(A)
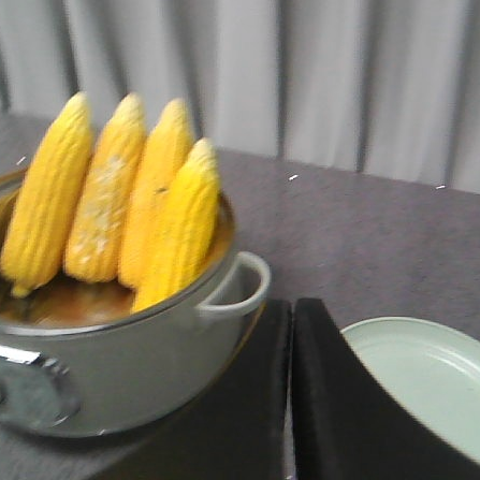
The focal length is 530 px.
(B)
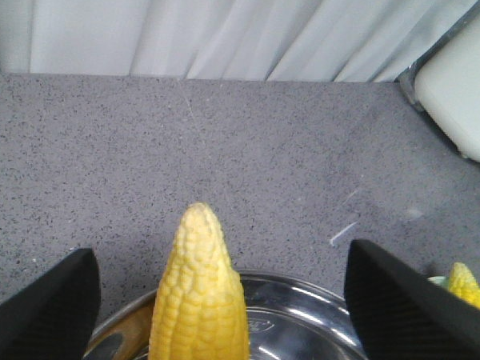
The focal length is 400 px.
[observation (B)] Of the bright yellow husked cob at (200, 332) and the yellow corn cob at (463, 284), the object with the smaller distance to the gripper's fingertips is the bright yellow husked cob.
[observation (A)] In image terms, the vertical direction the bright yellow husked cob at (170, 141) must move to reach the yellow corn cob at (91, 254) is down.
